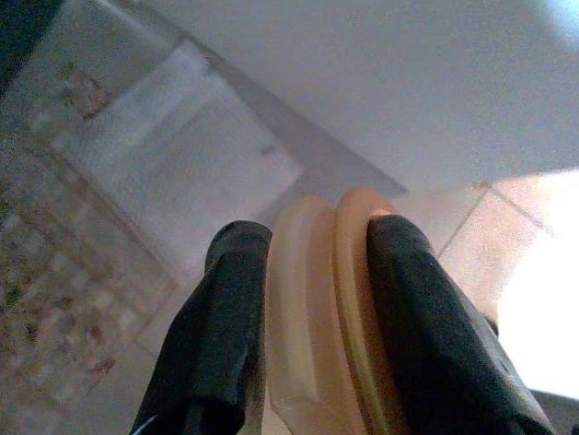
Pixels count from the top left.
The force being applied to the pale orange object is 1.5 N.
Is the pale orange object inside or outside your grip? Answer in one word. Inside
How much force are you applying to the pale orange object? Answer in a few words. A force of 1.5 N
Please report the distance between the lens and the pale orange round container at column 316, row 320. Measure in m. Close to 0.066 m.
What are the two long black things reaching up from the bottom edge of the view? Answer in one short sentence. They are the fingers of your gripper.
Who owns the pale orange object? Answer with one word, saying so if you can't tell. Unknown
